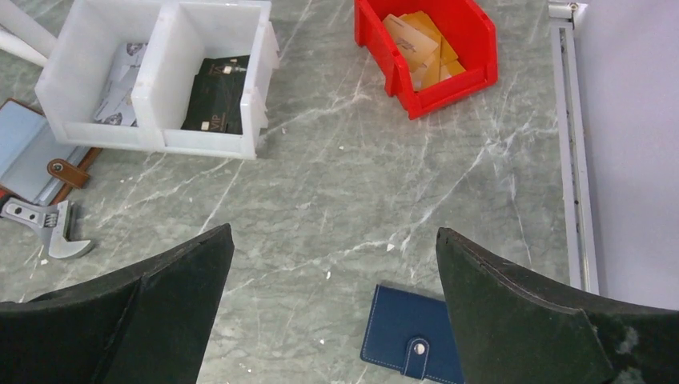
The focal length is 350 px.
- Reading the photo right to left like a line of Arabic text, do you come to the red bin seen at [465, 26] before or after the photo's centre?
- before
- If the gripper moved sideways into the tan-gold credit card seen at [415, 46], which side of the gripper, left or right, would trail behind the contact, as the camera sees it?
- left
